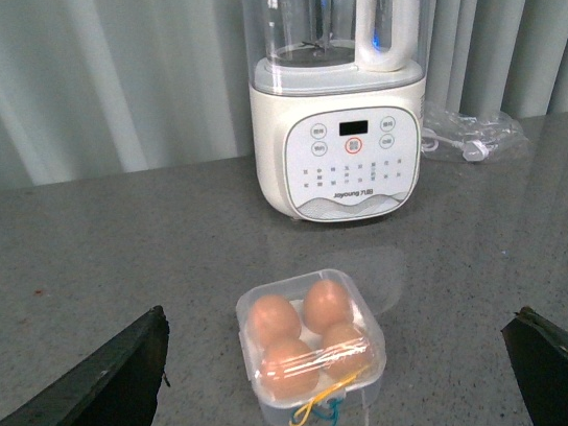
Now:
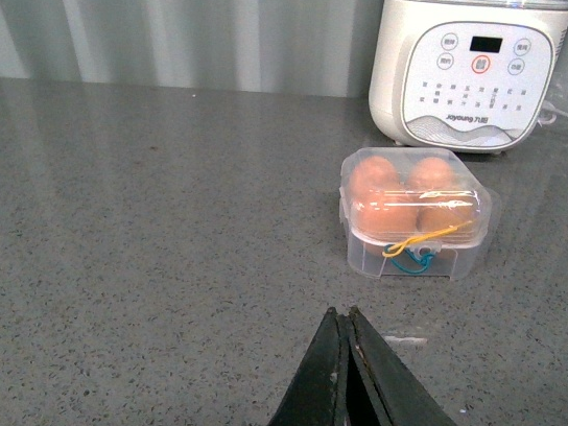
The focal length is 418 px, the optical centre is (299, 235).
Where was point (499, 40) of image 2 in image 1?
[365, 122]
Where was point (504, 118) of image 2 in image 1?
[388, 186]
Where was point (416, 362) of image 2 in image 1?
out of view
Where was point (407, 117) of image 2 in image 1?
[296, 203]
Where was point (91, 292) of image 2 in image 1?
out of view
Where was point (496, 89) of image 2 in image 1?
[373, 163]
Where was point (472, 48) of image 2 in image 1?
[341, 133]
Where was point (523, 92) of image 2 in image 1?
[399, 161]
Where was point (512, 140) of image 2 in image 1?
[399, 202]
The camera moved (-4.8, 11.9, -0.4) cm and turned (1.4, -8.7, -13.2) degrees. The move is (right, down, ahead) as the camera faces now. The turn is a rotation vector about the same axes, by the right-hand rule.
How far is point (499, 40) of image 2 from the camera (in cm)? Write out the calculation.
In image 1: (365, 122)
Lens distortion: small
Without the rotation = (365, 122) rotated by (-1.4, 8.7, 13.2) degrees = (455, 155)
Parallax in y = 155 - 40 = 115 px
Pixels from centre = 155 - 235 = -80 px
Depth = (focal length * move down - pixels from centre * move ahead) / parallax = (418 * 11.9 - (-80) * (-0.4)) / 115 = (4974.2 - 32) / 115 = 4942.2 / 115 = 43.0 cm
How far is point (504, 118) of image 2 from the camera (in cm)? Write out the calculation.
In image 1: (388, 186)
Lens distortion: small
Without the rotation = (388, 186) rotated by (-1.4, 8.7, 13.2) degrees = (465, 224)
Parallax in y = 224 - 118 = 106 px
Pixels from centre = 224 - 235 = -11 px
Depth = (focal length * move down - pixels from centre * move ahead) / parallax = (418 * 11.9 - (-11) * (-0.4)) / 106 = (4974.2 - 4.4) / 106 = 4969.8 / 106 = 46.9 cm
